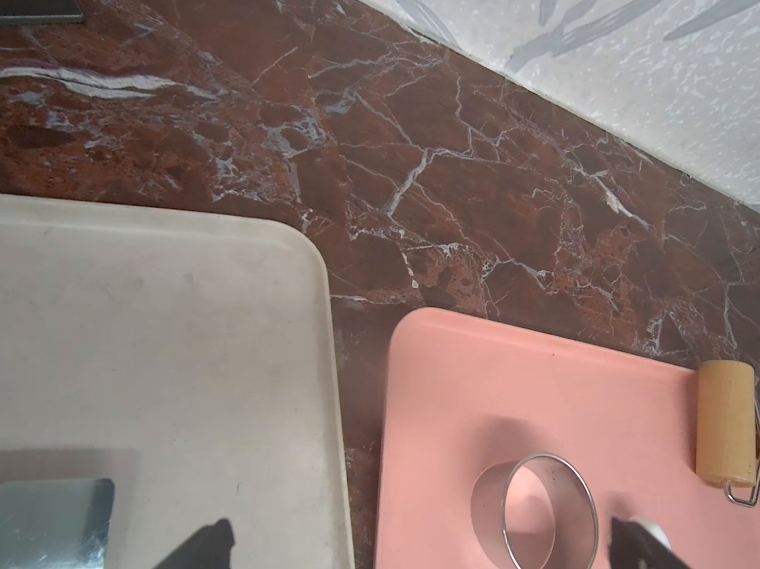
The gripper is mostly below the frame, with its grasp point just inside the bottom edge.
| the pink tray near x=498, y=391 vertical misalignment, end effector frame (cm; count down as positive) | 9 |
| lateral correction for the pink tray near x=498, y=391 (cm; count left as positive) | -6 |
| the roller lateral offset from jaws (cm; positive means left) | -26 |
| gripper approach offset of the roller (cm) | 19 |
